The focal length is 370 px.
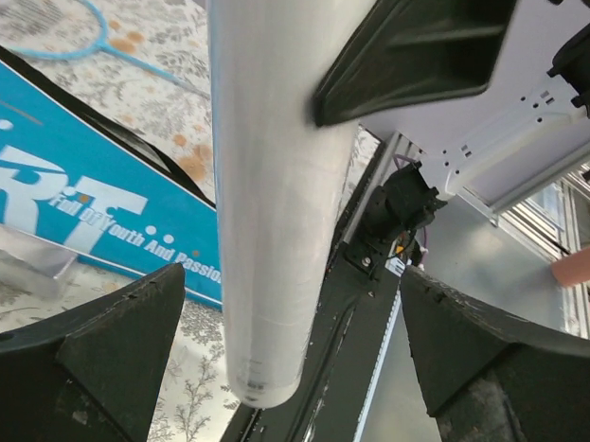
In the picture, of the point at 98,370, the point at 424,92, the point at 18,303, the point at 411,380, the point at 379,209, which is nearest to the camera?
the point at 98,370

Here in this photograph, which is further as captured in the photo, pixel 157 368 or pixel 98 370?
pixel 157 368

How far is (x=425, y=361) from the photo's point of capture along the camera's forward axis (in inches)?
4.66

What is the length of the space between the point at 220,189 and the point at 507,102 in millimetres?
748

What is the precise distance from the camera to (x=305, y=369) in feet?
1.54

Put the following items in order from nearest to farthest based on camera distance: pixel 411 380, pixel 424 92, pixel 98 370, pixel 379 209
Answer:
pixel 98 370, pixel 424 92, pixel 411 380, pixel 379 209

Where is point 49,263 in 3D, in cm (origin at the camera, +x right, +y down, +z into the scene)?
(-24.3, 4.2, 36.1)

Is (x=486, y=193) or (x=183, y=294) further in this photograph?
(x=486, y=193)

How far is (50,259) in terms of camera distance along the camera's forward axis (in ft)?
1.19

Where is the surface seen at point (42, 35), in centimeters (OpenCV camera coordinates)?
(-38.7, -28.4, 56.1)

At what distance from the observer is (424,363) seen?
11.9cm

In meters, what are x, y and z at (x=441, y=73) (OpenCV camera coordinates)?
(0.059, -0.059, 0.148)

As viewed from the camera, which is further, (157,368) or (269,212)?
(269,212)

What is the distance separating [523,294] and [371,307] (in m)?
0.40

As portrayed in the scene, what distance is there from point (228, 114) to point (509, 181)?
2.765 ft

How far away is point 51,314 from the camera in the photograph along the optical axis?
380 mm

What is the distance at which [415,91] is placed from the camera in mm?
146

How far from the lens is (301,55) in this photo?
0.12 metres

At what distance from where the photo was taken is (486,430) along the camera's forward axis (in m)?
0.08

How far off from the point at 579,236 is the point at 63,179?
47.16 inches

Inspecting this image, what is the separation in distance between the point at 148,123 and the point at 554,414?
59.6 cm

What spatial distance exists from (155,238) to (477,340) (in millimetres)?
429

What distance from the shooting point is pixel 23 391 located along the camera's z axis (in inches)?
2.41
